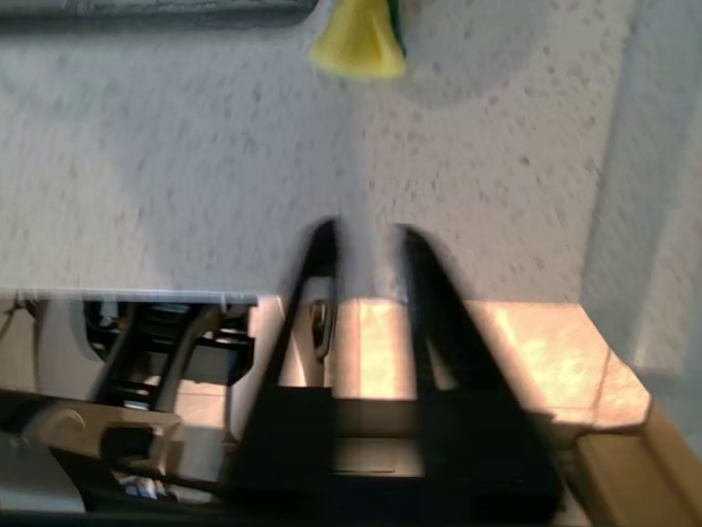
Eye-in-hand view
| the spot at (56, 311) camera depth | 101 centimetres |
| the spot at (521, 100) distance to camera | 19 centimetres |
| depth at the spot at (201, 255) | 21 centimetres |
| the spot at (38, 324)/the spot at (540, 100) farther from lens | the spot at (38, 324) |
